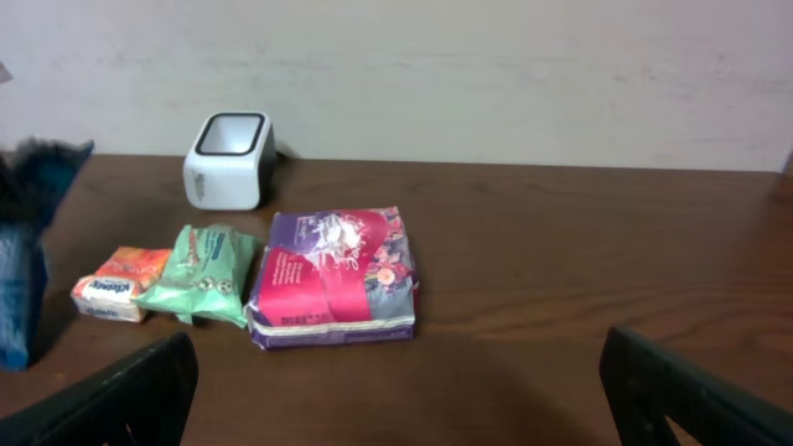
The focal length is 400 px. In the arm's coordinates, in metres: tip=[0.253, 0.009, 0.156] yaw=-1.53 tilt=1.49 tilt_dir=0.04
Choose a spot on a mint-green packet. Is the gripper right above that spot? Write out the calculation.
Mint-green packet: at (196, 290)
Where the gripper would land: below the picture
Offset right in the picture ~ -0.156 m
Offset up in the picture ~ 0.181 m
Picture right, in the arm's axes = (cos(yaw), sin(yaw)) = (cos(-1.53), sin(-1.53)) = (0.041, -0.999)
Picture up, in the arm's axes = (-sin(yaw), cos(yaw)) = (0.999, 0.041)
Move = offset right * picture right + offset up * picture up = -0.156 * (0.041, -0.999) + 0.181 * (0.999, 0.041) = (0.174, 0.163) m
New position = tip + move = (0.253, 0.009) + (0.174, 0.163) = (0.427, 0.172) m
Distance to move = sqrt(0.174**2 + 0.163**2) = 0.238 m
Lined up (within 0.02 m)? 0.238 >= 0.02, so no
